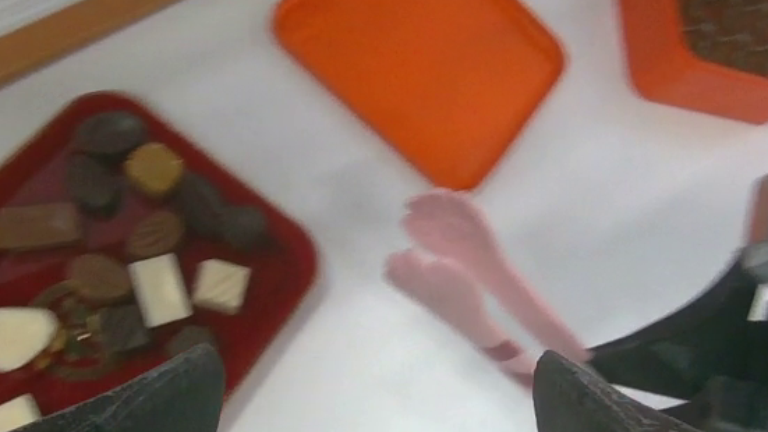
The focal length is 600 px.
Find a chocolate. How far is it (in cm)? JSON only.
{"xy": [156, 234], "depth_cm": 33.1}
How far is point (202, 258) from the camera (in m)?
0.349
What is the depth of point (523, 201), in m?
0.454
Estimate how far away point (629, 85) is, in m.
0.529
